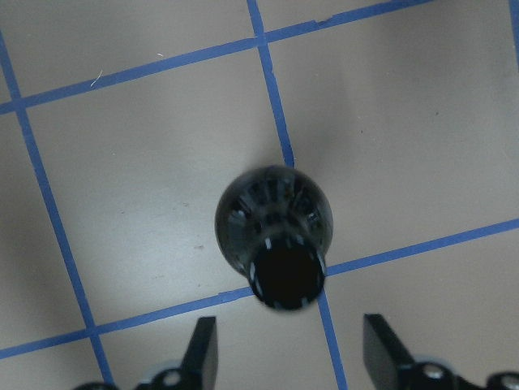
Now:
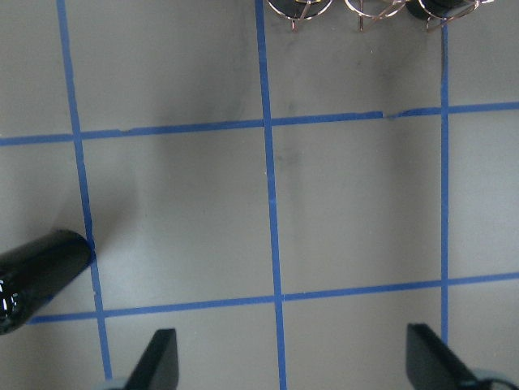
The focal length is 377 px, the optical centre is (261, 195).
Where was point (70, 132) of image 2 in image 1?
[253, 37]
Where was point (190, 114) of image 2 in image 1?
out of view
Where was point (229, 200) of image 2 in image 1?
[467, 92]
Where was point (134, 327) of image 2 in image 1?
[361, 284]
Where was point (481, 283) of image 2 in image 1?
out of view
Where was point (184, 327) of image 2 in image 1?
[425, 273]
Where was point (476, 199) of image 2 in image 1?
out of view
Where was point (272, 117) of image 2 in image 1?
out of view
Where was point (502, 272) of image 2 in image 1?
out of view
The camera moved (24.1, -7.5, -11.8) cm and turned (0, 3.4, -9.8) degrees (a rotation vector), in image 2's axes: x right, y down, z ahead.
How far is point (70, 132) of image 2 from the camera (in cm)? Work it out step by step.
Same point in image 1: (253, 37)
Lens distortion: small
Without the rotation = (253, 37) rotated by (0, -3.4, 9.8) degrees = (258, 36)
Parallax in x = 258 - 70 = 188 px
Pixels from centre = 258 - 261 = -3 px
Depth = (focal length * move right - pixels from centre * move ahead) / parallax = (377 * 24.1 - (-3) * (-11.8)) / 188 = (9085.7 - 35.4) / 188 = 9050.3 / 188 = 48.1 cm
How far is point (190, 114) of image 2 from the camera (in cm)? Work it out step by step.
Same point in image 1: out of view, so can't triangulate
Estimated depth: about 48.7 cm
